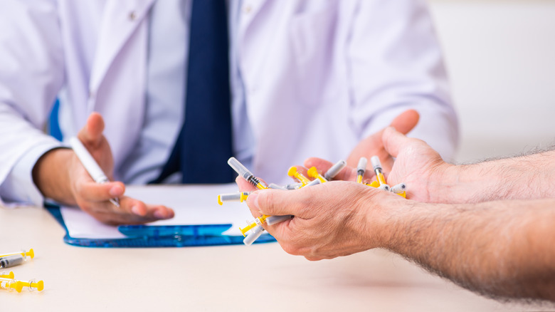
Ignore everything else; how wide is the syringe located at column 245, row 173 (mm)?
9 mm.
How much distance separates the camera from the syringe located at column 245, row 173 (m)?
0.720 m.
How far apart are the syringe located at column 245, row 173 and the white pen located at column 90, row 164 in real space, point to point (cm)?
21.0 cm.
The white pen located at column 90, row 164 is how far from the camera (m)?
0.829 m.
